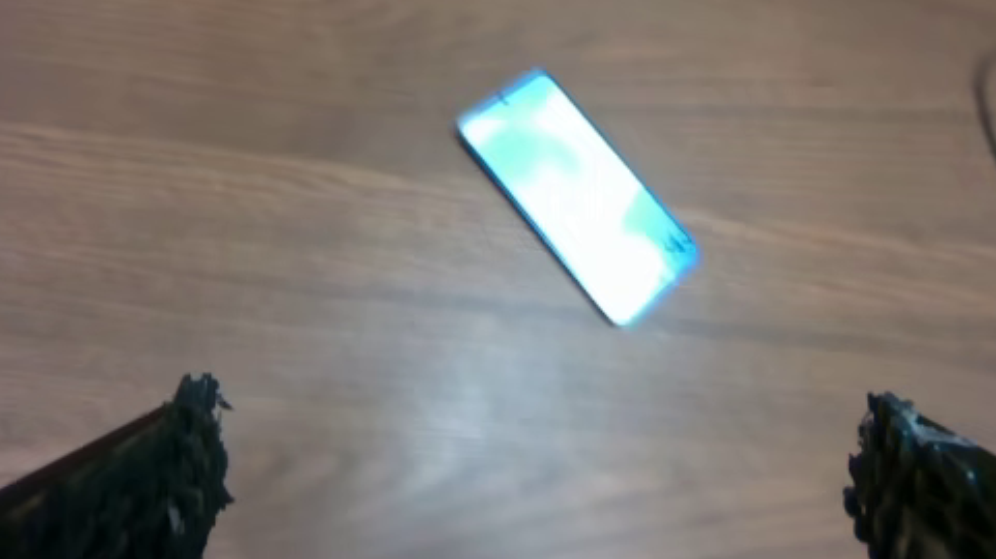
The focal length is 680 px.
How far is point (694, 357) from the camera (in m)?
0.407
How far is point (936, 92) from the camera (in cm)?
52.1
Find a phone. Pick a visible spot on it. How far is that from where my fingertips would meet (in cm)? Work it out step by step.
Where the fingertips would meet: at (541, 433), depth ~ 9.5 cm
Phone: at (618, 239), depth ~ 41.6 cm
Ahead = object depth - fingertip depth = 41.6 - 9.5 = 32.1 cm
Right of the fingertips ~ 4.4 cm
Down from the fingertips ~ -0.7 cm
Total distance = sqrt(ahead**2 + right**2 + down**2) = sqrt(32.1**2 + 4.4**2 + (-0.7)**2) = 32.4 cm
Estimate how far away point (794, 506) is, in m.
0.389
